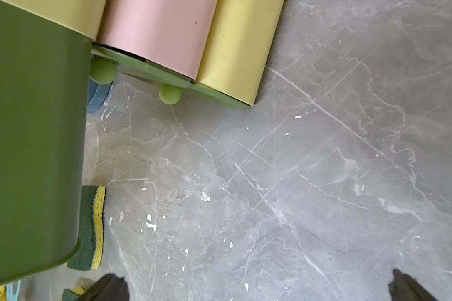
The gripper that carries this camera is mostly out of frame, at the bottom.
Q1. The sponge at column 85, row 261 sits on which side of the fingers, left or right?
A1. Left.

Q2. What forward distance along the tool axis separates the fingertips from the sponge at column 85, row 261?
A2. Roughly 21.5 cm.

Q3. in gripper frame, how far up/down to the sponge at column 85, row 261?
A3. Down: 24.9 cm.

